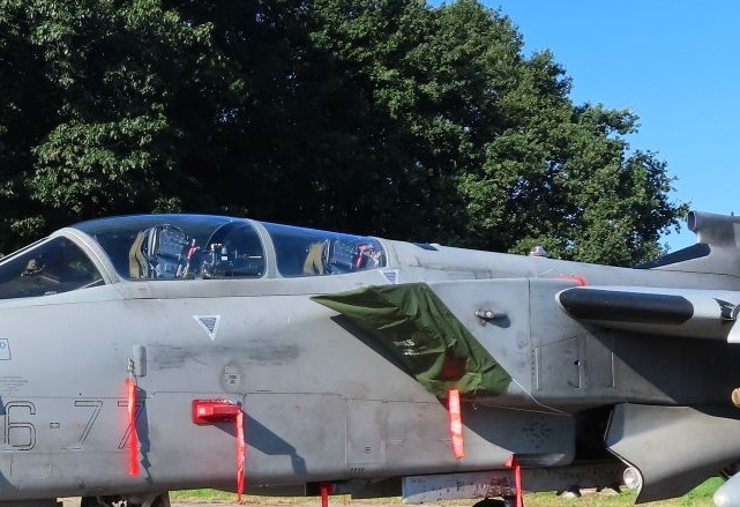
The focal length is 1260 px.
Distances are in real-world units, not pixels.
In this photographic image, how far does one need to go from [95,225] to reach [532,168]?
2782cm

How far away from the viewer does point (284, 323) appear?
7782 mm

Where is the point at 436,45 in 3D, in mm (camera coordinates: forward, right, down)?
(35732, 1776, -5720)

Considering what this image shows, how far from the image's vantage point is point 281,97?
3107cm

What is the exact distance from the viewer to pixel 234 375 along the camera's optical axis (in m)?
7.48

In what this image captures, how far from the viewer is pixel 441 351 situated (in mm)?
8221

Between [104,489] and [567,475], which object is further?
[567,475]

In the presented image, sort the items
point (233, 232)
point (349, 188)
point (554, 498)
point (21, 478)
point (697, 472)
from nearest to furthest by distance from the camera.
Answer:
point (21, 478)
point (233, 232)
point (697, 472)
point (554, 498)
point (349, 188)

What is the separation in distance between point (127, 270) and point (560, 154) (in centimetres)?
2911

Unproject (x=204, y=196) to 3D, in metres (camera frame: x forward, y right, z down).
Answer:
(27.12, -3.57, -1.23)

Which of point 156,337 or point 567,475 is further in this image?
point 567,475

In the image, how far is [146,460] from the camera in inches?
278

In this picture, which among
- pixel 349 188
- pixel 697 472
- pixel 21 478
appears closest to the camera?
pixel 21 478

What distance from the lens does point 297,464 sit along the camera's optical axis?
7669 millimetres

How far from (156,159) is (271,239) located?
16347 mm

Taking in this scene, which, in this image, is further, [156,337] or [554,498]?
[554,498]

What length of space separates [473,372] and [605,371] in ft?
4.31

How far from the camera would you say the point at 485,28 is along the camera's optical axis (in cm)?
4621

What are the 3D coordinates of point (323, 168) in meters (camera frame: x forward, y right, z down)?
(30.62, -1.14, -2.05)

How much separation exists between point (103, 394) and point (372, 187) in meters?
24.8

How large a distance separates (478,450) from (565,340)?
3.30 ft

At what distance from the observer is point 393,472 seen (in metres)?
8.22

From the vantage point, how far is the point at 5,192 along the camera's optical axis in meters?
23.4
